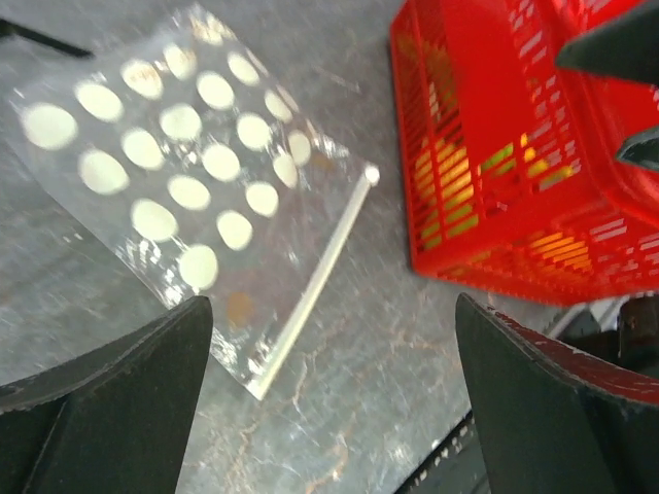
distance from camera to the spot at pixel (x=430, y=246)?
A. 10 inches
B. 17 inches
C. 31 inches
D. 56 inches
B
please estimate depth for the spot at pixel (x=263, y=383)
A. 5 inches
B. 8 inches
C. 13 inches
C
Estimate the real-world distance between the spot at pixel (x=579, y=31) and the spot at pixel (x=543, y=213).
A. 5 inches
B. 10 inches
A
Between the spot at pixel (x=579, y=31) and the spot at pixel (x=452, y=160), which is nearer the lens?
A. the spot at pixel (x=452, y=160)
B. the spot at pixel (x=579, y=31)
B
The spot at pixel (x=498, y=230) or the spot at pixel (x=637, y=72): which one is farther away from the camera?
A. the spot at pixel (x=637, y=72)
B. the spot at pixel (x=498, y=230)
B
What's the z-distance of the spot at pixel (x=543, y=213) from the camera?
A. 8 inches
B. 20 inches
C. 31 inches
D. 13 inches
D
